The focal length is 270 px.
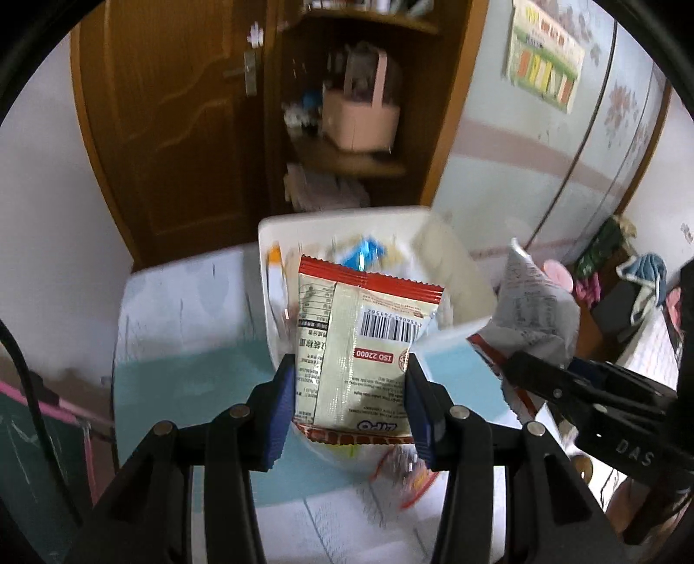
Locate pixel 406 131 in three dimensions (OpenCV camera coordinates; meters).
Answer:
(0.169, -0.450, 0.623)

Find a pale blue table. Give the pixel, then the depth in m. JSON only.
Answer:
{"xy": [182, 346], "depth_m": 0.338}

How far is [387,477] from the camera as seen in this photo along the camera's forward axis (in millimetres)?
259

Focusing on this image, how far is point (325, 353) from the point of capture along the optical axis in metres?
0.10

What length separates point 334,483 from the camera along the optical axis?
0.836 ft

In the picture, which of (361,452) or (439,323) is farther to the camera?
(439,323)

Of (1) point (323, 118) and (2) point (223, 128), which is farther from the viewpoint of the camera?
(2) point (223, 128)

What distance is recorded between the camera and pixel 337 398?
0.10 m

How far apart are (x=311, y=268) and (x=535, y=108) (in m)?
0.88

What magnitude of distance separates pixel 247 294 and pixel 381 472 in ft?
1.05

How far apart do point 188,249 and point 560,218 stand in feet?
6.50

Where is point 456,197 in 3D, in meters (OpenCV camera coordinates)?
(0.336, -0.293, 0.720)

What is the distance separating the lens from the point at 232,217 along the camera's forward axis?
1227 mm

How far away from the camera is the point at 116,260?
0.95 metres

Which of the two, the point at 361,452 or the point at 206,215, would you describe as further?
the point at 206,215

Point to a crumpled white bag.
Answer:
(532,312)

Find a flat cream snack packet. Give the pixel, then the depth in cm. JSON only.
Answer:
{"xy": [361, 346], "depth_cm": 10.7}

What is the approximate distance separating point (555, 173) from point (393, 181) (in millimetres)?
706

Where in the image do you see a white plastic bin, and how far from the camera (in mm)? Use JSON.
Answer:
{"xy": [459, 268], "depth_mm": 409}

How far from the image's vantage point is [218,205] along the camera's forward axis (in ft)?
3.74

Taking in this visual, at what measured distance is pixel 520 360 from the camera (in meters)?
0.12
